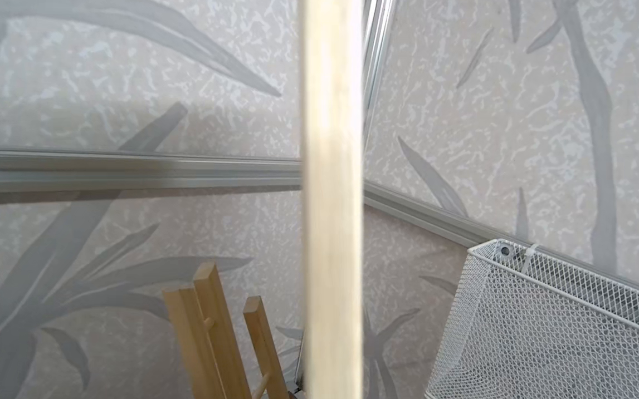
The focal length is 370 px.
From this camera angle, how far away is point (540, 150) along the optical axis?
438 millimetres

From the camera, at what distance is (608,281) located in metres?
0.36

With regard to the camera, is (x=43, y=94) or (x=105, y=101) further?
(x=105, y=101)

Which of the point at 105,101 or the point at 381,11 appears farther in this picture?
the point at 381,11

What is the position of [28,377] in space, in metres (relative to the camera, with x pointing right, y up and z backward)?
(-0.304, -0.175, -0.395)

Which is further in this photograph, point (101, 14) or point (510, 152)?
point (510, 152)

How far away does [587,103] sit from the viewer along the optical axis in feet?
1.33

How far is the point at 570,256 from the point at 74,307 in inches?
21.75

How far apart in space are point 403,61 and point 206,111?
293mm

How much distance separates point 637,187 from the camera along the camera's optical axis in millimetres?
376

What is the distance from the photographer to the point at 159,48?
1.308 ft

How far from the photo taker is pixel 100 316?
0.43 metres

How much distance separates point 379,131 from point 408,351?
33.1 centimetres

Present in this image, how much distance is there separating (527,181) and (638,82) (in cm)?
13.6

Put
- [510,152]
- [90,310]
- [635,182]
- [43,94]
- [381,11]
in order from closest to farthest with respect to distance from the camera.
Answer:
[43,94] → [635,182] → [90,310] → [510,152] → [381,11]

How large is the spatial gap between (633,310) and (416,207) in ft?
0.85

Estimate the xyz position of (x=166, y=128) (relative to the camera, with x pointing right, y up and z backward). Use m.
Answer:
(-0.166, 0.071, -0.426)

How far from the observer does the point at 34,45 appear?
0.33 m

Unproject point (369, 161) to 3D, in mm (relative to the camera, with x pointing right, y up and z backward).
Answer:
(84, 57, -613)

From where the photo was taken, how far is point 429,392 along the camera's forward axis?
415mm

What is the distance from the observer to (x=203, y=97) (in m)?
0.45

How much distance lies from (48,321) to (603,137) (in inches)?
24.26

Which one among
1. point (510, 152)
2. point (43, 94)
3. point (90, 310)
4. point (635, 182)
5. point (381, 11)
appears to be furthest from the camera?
point (381, 11)
